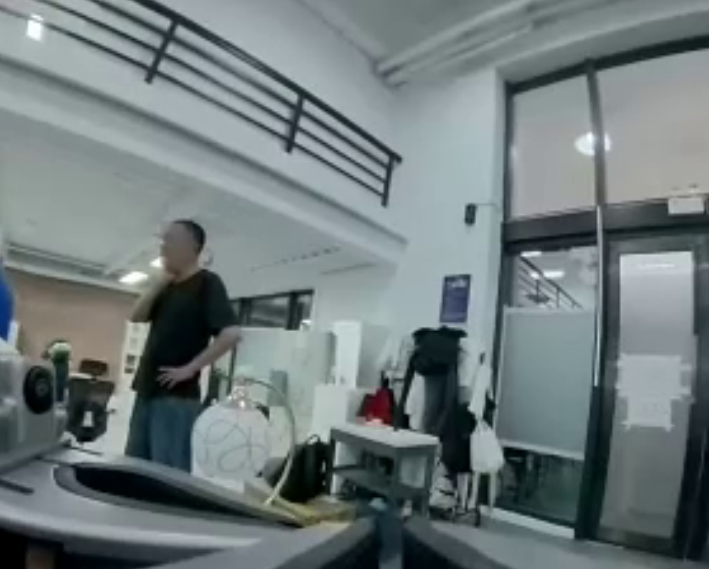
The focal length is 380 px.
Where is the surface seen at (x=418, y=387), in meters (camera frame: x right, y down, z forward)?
(0.506, 0.827, 2.972)

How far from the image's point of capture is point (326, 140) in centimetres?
377.1

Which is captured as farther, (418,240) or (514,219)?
(418,240)

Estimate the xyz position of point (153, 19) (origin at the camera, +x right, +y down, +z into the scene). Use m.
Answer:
(-1.598, -2.119, 2.639)

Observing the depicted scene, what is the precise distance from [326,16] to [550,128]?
2654 mm

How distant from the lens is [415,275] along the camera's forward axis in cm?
376.8

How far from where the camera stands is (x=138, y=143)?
2364 mm

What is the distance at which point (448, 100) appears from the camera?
4.052 metres

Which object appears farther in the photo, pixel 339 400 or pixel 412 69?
pixel 412 69

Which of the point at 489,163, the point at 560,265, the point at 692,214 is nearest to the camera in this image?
the point at 692,214

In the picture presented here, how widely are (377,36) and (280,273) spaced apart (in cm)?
334.5

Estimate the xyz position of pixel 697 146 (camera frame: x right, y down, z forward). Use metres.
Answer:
(2.756, -1.243, 2.410)

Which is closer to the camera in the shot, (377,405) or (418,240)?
(377,405)

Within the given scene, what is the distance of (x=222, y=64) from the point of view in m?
3.003

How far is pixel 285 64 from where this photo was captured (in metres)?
3.498

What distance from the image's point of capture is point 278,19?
11.460ft

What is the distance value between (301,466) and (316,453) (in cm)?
13.4

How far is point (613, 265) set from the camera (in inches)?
106.52

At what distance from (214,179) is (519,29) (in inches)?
124.97

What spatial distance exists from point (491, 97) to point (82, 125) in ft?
11.588

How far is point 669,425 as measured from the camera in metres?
2.093

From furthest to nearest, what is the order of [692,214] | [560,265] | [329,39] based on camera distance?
1. [329,39]
2. [560,265]
3. [692,214]

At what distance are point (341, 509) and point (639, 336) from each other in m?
2.512
